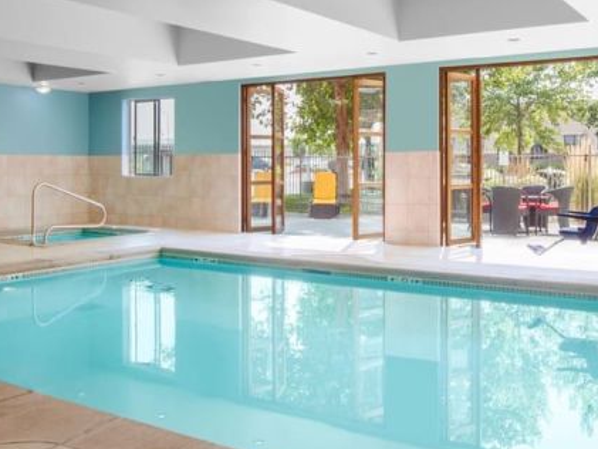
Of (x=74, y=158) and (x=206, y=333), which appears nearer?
(x=206, y=333)

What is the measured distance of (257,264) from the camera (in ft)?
25.2

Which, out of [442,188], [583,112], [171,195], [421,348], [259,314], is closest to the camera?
[421,348]

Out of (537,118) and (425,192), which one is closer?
(425,192)

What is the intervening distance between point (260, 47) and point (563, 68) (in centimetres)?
1140

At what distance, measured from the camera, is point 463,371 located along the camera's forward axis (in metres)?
4.07

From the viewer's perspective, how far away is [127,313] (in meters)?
5.79

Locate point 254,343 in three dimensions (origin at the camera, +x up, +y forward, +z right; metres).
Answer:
(-0.79, 4.81, -0.29)

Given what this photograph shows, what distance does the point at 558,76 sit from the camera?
54.6 feet

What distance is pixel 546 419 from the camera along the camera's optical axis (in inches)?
131

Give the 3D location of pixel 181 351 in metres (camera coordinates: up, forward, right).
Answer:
(-0.81, 4.64, -0.75)

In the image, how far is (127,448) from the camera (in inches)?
100

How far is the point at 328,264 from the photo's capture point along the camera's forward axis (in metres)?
7.12

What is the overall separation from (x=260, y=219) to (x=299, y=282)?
3835mm

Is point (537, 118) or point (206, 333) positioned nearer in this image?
point (206, 333)

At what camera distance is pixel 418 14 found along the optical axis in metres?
6.58

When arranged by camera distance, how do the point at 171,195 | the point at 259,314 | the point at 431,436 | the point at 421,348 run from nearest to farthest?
the point at 431,436
the point at 421,348
the point at 259,314
the point at 171,195

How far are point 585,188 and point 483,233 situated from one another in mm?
2736

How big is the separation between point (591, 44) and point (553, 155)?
19.2ft

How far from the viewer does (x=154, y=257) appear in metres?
8.44

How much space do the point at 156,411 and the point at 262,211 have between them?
7.18 meters

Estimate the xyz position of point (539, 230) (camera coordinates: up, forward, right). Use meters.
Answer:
(-0.10, 10.57, 3.65)

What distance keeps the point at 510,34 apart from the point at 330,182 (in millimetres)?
6034
